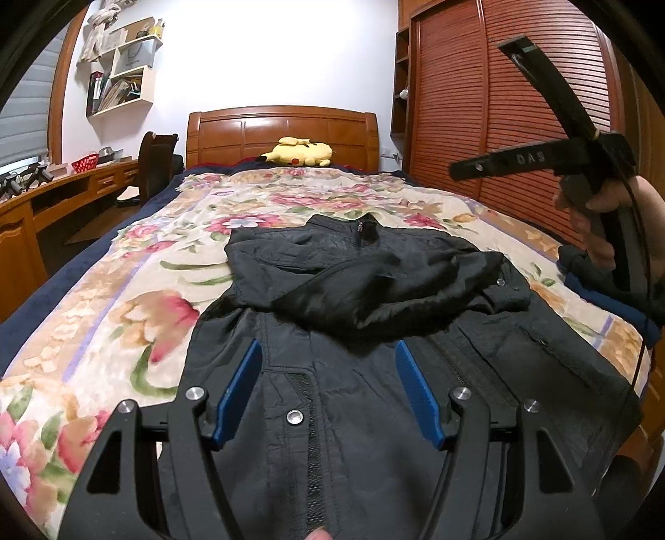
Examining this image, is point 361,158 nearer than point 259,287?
No

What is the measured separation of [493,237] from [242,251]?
0.681 metres

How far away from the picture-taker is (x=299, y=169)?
4.912 feet

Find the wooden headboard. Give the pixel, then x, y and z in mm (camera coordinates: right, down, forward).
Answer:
[282, 125], at (-341, -1094, 1603)

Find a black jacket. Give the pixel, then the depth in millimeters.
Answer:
(365, 415), 173 millimeters

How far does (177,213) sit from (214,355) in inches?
28.91

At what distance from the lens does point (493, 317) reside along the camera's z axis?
303 mm

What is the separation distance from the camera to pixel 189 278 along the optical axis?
0.382m

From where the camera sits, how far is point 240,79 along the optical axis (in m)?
1.404

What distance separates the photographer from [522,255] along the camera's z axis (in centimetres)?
54.5

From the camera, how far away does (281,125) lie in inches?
63.03

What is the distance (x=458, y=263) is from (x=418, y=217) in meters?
0.467

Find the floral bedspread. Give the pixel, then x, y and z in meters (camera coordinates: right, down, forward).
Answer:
(124, 291), at (-0.347, 0.026, 0.330)

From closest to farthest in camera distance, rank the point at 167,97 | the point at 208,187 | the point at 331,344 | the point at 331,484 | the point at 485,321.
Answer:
the point at 331,484 < the point at 331,344 < the point at 485,321 < the point at 208,187 < the point at 167,97

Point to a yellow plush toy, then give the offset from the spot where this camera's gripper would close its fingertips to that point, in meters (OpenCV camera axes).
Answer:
(299, 152), offset (-0.196, -0.836, 1.381)

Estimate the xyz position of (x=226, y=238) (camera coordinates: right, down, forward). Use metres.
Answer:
(-0.234, -0.085, 0.543)

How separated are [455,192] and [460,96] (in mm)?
569

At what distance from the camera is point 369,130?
1784 millimetres

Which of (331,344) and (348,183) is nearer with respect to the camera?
(331,344)

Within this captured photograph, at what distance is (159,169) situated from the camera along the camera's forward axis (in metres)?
1.054

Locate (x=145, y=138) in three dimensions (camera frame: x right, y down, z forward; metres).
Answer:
(-0.835, -0.623, 0.805)
